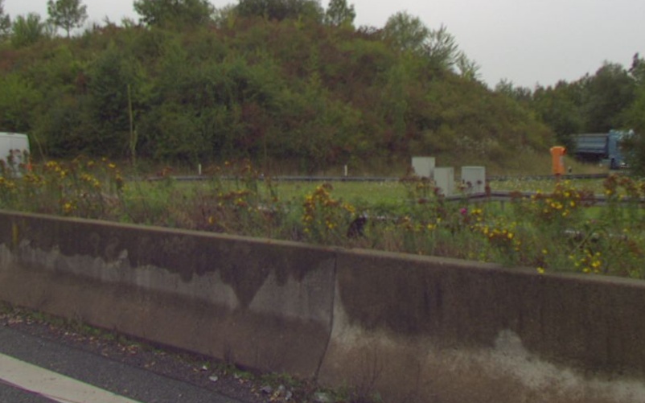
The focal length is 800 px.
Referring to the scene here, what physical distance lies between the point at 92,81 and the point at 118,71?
6014 millimetres

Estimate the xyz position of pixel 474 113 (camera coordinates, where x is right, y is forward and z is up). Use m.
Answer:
(12.61, 68.51, 7.20)

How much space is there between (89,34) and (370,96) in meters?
28.7

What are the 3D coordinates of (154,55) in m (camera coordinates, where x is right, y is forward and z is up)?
(-14.21, 65.77, 11.93)

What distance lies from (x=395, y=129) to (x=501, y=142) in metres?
11.2

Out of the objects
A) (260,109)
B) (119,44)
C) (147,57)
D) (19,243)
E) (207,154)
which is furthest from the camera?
(119,44)

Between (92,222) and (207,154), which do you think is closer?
(92,222)

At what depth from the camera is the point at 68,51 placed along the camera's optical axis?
69.3 m

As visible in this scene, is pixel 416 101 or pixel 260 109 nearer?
pixel 260 109

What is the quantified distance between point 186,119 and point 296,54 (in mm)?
15267

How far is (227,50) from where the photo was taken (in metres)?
67.8

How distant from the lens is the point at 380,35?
76623 mm

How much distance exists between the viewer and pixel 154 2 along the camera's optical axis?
74906mm

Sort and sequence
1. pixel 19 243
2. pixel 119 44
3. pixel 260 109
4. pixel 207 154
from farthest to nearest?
pixel 119 44 > pixel 260 109 > pixel 207 154 > pixel 19 243

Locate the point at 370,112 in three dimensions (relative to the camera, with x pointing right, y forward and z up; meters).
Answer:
(3.79, 65.39, 7.07)

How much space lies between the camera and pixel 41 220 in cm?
679

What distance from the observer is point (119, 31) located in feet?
241

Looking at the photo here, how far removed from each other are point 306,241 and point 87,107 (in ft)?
182

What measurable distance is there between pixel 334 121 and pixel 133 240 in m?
54.3

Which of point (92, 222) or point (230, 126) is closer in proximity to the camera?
point (92, 222)

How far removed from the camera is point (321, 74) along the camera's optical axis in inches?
2721

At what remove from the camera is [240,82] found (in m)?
59.3

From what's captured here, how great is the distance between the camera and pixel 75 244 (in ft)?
21.1
